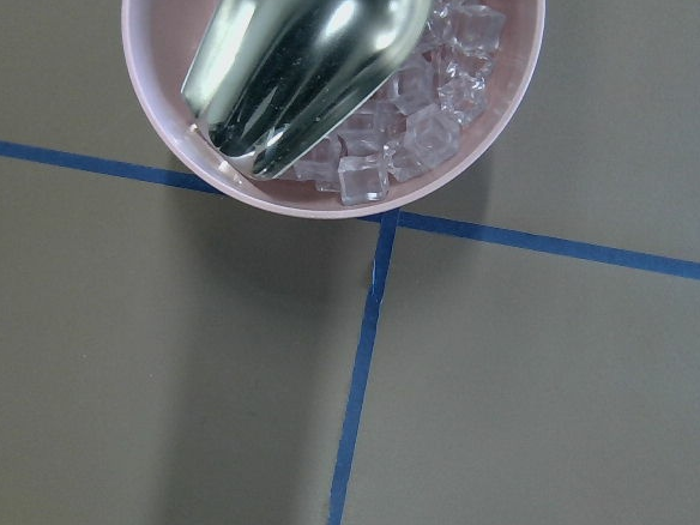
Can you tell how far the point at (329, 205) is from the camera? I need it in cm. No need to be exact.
It's 30 centimetres away.
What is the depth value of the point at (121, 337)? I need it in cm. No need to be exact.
I'd estimate 36 centimetres.
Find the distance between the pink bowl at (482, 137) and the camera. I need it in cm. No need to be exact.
It's 27 centimetres away.
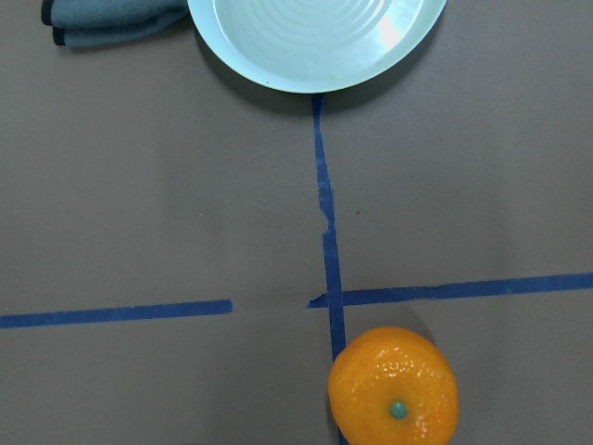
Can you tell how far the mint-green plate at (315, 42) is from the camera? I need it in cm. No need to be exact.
It's 31 centimetres away.
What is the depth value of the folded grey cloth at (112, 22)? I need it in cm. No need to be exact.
I'd estimate 33 centimetres.
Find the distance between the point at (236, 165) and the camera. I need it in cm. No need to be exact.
It's 31 centimetres away.
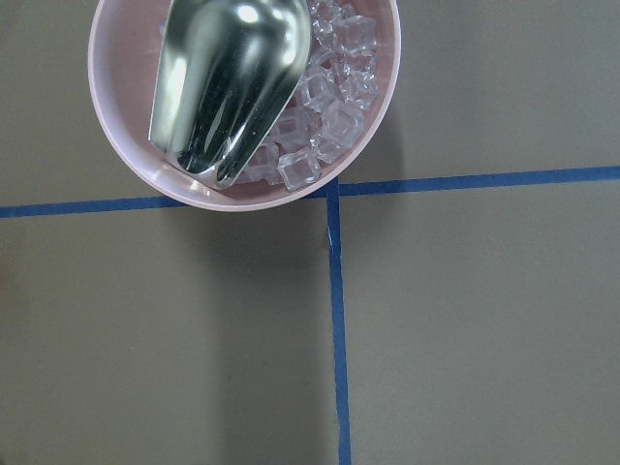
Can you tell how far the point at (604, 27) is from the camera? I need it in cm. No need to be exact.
It's 34 centimetres away.
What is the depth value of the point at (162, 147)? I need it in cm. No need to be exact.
I'd estimate 31 centimetres.
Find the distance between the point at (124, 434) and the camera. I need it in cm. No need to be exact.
It's 39 centimetres away.
